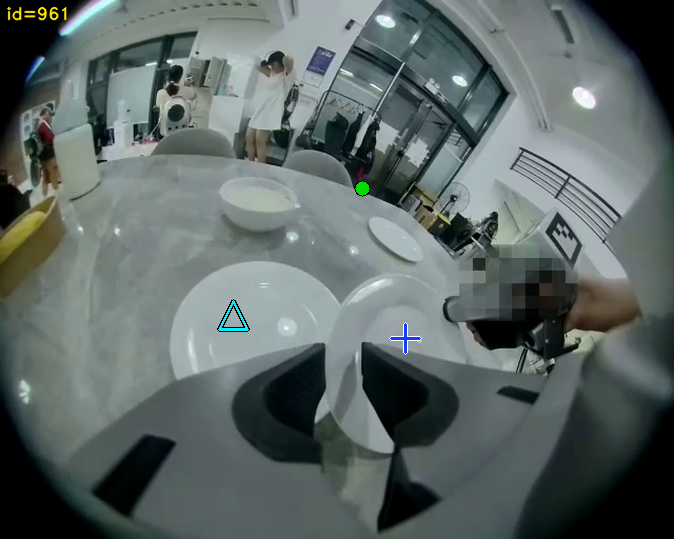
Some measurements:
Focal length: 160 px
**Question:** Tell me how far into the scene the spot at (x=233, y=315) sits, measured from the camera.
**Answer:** 11.8 centimetres

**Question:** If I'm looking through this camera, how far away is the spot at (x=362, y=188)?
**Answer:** 338.7 centimetres

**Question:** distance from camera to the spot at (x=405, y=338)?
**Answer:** 13.2 centimetres

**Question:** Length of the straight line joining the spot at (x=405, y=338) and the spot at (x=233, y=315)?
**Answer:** 15.5 centimetres

